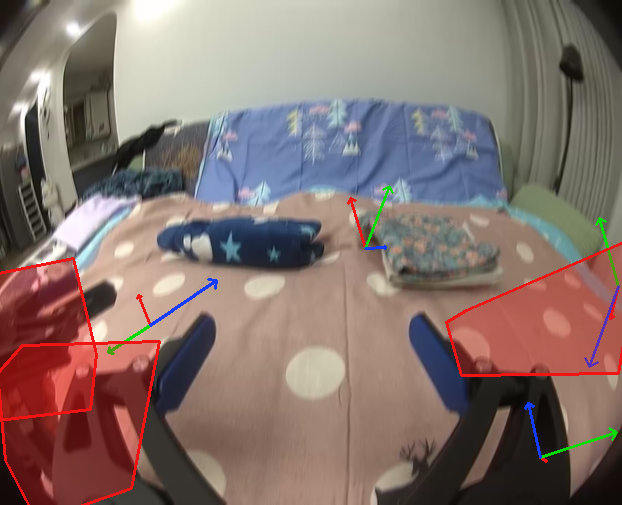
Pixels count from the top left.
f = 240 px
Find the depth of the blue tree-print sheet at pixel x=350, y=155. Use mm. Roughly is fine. 964 mm
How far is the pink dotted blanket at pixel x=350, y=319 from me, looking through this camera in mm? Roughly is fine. 314 mm
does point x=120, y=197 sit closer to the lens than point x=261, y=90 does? yes
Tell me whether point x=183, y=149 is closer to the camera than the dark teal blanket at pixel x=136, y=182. no
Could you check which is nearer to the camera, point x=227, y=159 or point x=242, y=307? point x=242, y=307
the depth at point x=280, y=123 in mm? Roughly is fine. 996 mm
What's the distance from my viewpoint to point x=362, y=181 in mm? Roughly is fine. 962 mm
